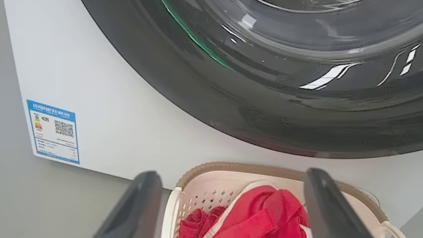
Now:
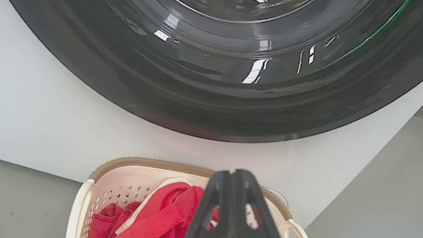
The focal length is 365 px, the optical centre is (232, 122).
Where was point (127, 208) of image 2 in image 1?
[212, 213]
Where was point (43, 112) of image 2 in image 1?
[127, 122]
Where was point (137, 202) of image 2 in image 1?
[222, 207]
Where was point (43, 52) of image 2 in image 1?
[124, 65]
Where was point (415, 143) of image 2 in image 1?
out of view
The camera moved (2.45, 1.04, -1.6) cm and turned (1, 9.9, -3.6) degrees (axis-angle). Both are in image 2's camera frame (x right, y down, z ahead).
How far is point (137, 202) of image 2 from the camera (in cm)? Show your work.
Match in image 1: (222, 207)
Lens distortion: small
Corrected for the turn = (222, 207) rotated by (-1, -9.9, 3.6) degrees = (152, 213)
Disparity in x = 152 - 137 = 15 px
Pixels from centre = 152 - 232 = -80 px
Depth = (focal length × move right - pixels from centre × move ahead) / disparity = (365 × 2.45 - (-80) × (-1.6)) / 15 = (894.25 - 128) / 15 = 766.25 / 15 = 51.1 cm
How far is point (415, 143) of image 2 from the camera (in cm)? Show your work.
Match in image 1: out of view, so can't triangulate
Estimated depth ≈ 115.2 cm
